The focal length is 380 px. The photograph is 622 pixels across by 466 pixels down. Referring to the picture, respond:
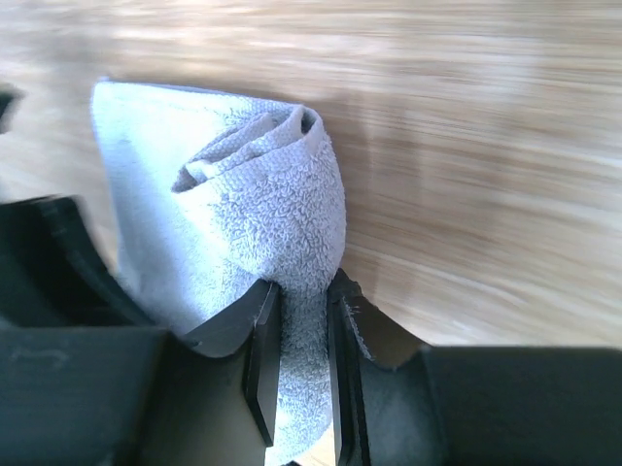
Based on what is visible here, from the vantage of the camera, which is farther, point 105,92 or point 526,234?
point 105,92

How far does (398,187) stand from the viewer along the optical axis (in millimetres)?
134

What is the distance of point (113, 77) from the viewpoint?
19.0cm

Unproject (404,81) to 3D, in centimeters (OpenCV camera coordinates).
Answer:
(2.9, -4.8, 11.9)

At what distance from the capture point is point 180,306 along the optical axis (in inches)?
7.27

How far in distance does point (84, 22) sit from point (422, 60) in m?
0.171

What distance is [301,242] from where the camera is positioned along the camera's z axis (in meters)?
0.121

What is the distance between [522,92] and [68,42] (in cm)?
21.7

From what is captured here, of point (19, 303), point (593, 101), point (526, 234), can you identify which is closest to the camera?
point (593, 101)

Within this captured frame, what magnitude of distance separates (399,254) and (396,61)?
6.7 cm

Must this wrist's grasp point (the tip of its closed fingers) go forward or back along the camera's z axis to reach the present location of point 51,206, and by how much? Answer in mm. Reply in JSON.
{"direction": "forward", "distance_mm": 26}

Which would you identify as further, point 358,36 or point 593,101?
point 358,36

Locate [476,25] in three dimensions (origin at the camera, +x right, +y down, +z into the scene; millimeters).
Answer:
(45, -57, 104)

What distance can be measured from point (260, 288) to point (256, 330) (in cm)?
3.2

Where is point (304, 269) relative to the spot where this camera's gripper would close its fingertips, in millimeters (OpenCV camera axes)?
(0, -6, -26)

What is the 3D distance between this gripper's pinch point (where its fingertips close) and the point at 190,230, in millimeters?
63

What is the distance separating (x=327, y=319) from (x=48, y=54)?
216 mm

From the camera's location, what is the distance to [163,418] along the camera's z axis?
3.9cm

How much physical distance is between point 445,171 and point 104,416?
0.116 metres

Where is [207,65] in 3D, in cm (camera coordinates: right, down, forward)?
(-4.3, -6.9, 15.6)

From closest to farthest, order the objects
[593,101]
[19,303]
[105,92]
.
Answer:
[593,101], [19,303], [105,92]

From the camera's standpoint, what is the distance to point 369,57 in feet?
0.400

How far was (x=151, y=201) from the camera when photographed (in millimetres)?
191

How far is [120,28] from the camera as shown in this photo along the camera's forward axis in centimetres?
17.4

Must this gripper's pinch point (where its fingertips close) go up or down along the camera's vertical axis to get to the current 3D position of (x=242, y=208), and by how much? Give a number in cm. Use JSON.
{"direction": "up", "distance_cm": 2.6}

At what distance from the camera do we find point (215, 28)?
148 mm

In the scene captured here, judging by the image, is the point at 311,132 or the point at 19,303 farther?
the point at 19,303
